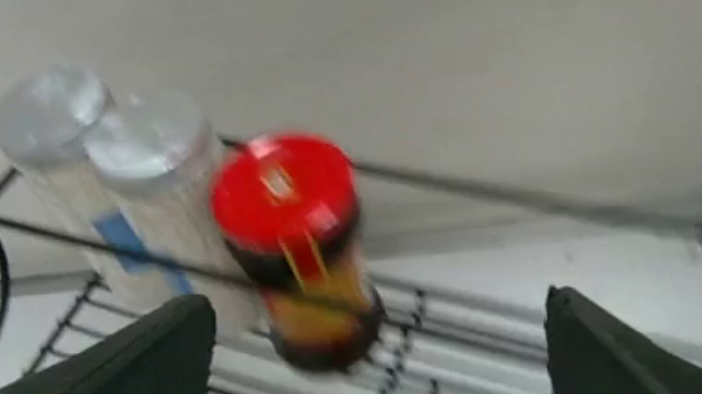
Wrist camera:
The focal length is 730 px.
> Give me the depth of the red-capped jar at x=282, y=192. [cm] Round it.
Maybe 32 cm.
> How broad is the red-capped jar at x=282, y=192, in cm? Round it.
About 5 cm.
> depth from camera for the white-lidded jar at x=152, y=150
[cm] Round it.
The depth is 32 cm.
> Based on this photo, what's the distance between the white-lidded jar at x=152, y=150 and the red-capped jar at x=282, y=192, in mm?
Around 61 mm, point to point.
